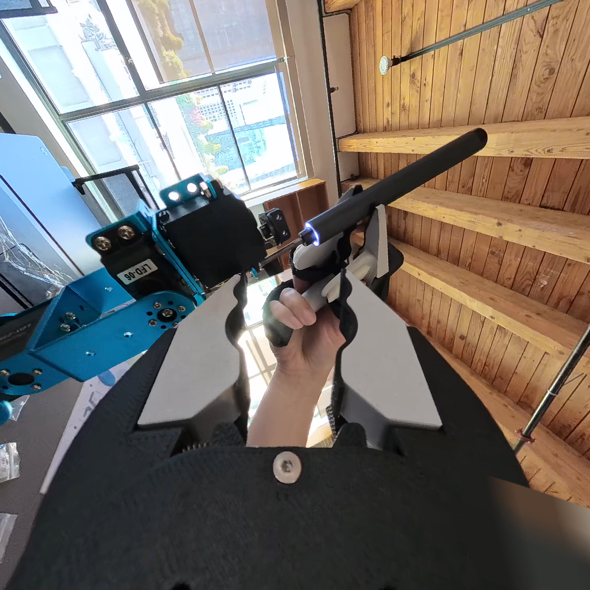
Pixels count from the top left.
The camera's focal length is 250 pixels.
Q1. What depth does the camera see the surface at (x=557, y=61) at?
A1. About 4.5 feet

Q2. What depth does the camera see the surface at (x=483, y=293) at?
A2. About 7.1 feet

Q3. What depth does the camera see the surface at (x=11, y=46) at?
A3. About 7.0 feet

Q4. What depth does the camera see the surface at (x=248, y=437) at?
A4. About 0.8 feet

Q5. What depth does the camera see the surface at (x=234, y=45) at?
A5. About 8.6 feet

Q6. What depth does the camera see the surface at (x=1, y=34) at?
A6. About 6.8 feet

Q7. Compute the depth of the surface at (x=428, y=220) in camera coordinates.
A7. About 8.7 feet

